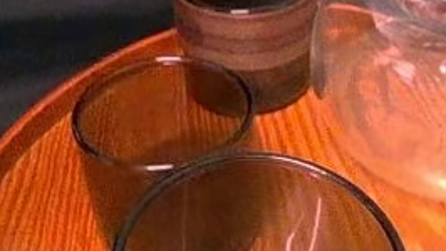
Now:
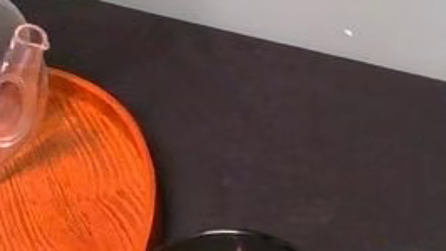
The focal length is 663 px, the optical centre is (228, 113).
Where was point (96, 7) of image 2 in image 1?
out of view
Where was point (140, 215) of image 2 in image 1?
out of view
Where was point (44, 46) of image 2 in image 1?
out of view
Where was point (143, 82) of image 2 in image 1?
out of view
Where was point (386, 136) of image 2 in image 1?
out of view
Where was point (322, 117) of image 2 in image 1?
out of view
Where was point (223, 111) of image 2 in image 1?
out of view
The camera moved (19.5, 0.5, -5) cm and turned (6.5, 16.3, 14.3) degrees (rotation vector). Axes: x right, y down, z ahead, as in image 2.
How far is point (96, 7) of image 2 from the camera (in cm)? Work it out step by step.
Match in image 1: out of view, so can't triangulate
Depth by eye ≈ 55.3 cm
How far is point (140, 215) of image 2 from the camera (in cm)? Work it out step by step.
Match in image 1: out of view, so can't triangulate
Depth by eye ≈ 31.5 cm
